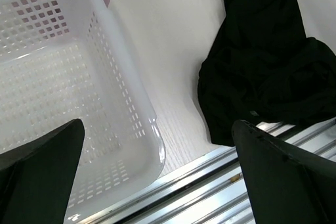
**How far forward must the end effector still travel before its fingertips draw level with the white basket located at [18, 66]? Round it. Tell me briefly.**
0.18 metres along the approach axis.

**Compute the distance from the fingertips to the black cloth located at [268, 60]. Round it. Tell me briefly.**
Looks like 0.31 metres.

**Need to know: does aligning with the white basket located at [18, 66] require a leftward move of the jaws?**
yep

